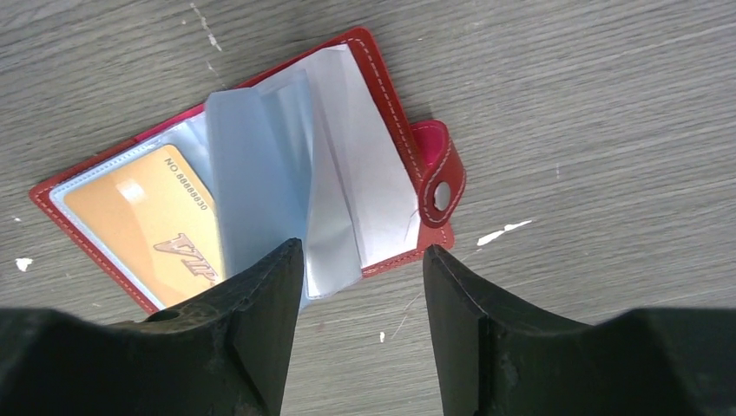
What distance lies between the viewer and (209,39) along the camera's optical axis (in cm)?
13.4

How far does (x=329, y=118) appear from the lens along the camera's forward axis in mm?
139

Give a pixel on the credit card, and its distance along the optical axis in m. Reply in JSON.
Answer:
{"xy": [147, 230], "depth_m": 0.159}

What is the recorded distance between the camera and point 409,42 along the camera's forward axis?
136mm

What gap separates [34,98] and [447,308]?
0.562ft

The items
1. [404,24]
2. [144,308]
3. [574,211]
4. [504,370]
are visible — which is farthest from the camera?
[144,308]

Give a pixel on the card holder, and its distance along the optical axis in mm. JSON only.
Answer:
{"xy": [383, 113], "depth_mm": 141}

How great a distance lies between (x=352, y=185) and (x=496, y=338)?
9.7 centimetres

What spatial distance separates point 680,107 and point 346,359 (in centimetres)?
20.4

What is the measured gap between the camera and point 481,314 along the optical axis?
79 mm

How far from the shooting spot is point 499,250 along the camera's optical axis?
18.4 cm

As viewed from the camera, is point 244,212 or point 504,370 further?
point 244,212

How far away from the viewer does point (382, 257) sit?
17.5 centimetres

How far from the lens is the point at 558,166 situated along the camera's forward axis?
0.530 ft

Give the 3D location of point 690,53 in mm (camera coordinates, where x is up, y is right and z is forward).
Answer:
(59, 120, 139)

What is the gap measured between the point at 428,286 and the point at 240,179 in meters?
0.078

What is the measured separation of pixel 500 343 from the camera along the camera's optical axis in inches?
2.52

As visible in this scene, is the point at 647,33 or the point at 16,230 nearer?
the point at 647,33

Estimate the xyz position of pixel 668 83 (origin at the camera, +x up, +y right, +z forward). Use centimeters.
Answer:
(4.9, 11.6, 14.5)
